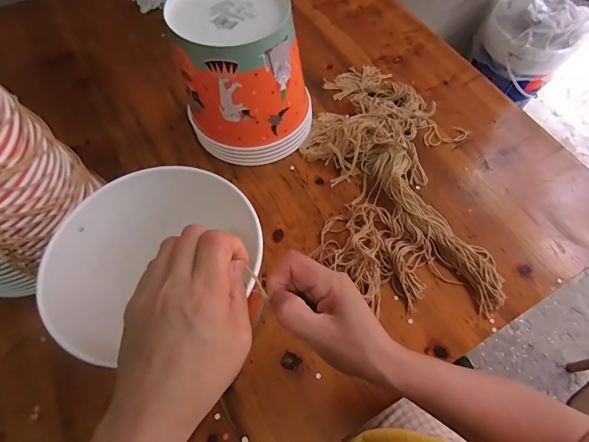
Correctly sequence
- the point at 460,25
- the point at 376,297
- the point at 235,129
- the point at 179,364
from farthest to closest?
the point at 460,25
the point at 235,129
the point at 376,297
the point at 179,364

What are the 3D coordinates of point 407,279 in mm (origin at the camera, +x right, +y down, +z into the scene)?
(130, 67, 387)

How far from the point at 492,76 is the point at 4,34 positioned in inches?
50.87

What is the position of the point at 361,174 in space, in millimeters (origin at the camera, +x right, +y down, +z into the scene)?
(93, -62, 468)

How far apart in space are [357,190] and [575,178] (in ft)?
0.988

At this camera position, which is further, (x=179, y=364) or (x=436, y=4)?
(x=436, y=4)

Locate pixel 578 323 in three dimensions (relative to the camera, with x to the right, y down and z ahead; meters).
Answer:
(0.864, 0.313, 0.976)

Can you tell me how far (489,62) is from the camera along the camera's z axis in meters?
1.167

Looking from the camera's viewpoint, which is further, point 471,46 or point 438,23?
point 471,46

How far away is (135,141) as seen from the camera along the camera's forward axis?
0.520m

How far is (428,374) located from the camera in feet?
0.897

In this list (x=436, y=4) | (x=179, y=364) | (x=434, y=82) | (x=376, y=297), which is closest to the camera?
(x=179, y=364)

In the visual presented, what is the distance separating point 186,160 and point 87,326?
27.3 centimetres

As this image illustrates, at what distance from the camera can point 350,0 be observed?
658mm

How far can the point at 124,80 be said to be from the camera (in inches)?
23.22

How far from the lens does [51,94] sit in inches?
22.61

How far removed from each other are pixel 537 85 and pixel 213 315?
139.6 cm

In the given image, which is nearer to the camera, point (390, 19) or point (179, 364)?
point (179, 364)

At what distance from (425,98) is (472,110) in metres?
0.073

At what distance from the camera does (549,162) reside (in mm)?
457

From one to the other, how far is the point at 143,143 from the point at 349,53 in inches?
13.99

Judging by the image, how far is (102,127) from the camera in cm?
53.6

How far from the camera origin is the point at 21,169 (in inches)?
13.11
